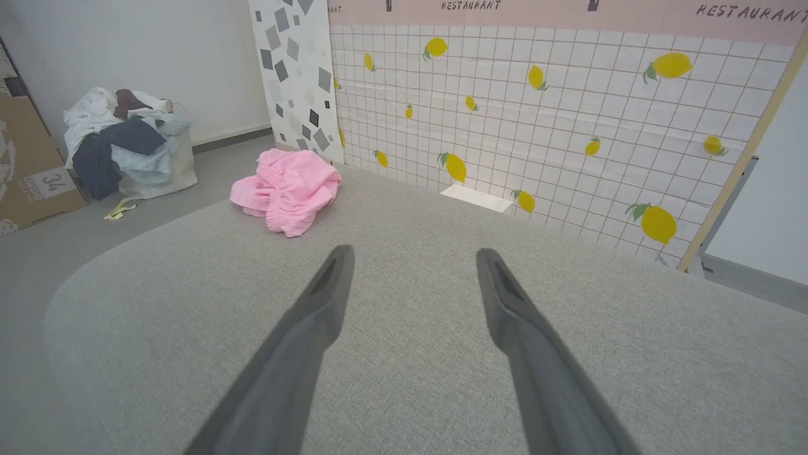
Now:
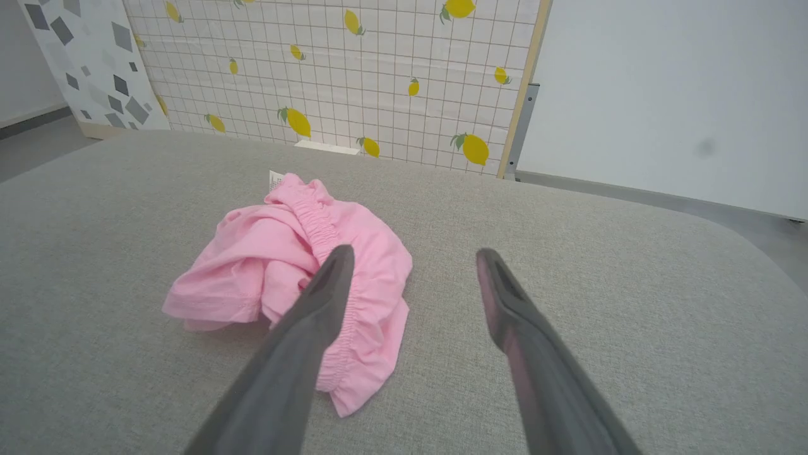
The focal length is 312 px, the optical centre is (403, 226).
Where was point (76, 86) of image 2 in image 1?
[281, 114]
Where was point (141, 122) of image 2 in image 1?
[322, 150]
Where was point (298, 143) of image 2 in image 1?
[449, 187]
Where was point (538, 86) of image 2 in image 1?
[756, 159]
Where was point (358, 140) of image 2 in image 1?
[513, 192]
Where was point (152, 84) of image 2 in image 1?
[338, 120]
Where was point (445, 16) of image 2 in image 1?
[651, 76]
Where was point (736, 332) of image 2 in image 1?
out of view
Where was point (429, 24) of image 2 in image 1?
[628, 83]
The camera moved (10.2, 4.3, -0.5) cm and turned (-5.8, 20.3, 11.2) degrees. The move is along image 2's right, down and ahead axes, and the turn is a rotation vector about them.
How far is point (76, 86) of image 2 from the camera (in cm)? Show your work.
In image 1: (281, 114)
Lens distortion: too large to triangulate
Depth ≈ 119.4 cm
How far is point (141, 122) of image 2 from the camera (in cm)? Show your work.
In image 1: (322, 150)
Lens distortion: too large to triangulate
Depth ≈ 122.2 cm
